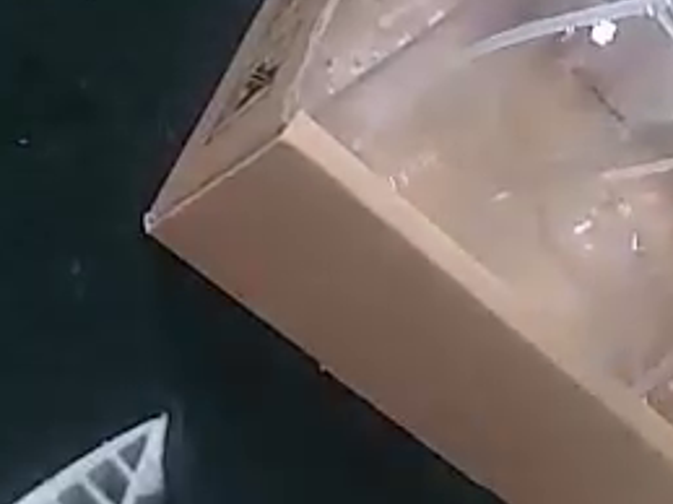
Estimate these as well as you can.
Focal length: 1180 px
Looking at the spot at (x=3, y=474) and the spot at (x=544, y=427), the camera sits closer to the spot at (x=3, y=474).
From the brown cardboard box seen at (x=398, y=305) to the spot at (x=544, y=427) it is 4.5 cm.
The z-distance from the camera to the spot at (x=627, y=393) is 24.4 cm.
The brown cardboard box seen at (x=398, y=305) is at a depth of 23.3 cm.
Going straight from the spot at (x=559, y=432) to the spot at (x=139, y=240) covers 9.7 cm.
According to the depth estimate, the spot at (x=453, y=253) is 22.3 cm from the camera.
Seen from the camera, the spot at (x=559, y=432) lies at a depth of 25.0 cm.
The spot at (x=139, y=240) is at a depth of 24.5 cm.
